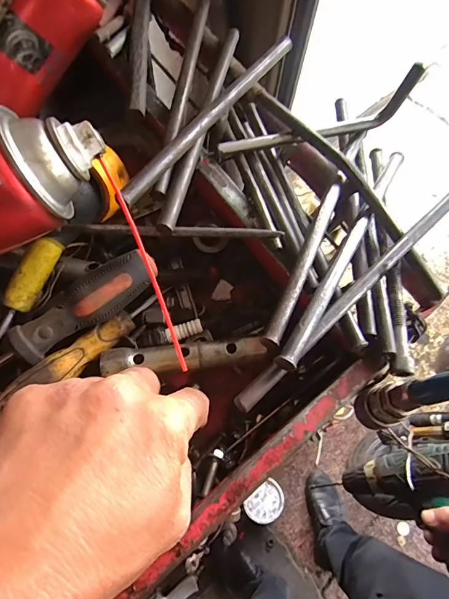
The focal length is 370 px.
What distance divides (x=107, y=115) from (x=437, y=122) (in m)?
2.037

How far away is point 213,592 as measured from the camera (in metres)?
1.096

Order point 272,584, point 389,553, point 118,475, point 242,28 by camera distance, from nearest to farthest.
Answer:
point 118,475 → point 242,28 → point 389,553 → point 272,584

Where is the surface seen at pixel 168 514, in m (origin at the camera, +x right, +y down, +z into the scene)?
(-0.024, 0.093, 0.158)

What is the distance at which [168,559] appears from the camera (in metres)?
0.182

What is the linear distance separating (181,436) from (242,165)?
173mm

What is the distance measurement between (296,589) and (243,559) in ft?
0.694

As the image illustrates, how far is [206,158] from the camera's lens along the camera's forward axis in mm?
240

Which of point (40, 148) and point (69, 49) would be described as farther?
point (69, 49)

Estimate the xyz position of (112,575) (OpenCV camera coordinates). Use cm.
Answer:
(-4.2, 10.3, 13.7)

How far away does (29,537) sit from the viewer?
13.0 cm

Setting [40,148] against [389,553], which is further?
[389,553]

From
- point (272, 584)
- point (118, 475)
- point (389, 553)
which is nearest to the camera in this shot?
point (118, 475)

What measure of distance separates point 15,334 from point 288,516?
4.033ft

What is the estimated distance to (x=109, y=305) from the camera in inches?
8.76

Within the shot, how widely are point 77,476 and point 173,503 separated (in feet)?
0.145

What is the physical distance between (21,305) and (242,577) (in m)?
1.149

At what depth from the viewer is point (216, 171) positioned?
238 millimetres

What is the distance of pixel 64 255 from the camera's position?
25.9 cm

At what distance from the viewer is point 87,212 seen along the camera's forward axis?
0.238 m

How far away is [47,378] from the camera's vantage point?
21.7 cm

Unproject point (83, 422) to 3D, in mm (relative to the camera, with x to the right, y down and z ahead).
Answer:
(-60, 53, 157)

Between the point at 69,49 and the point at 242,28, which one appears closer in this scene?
the point at 69,49
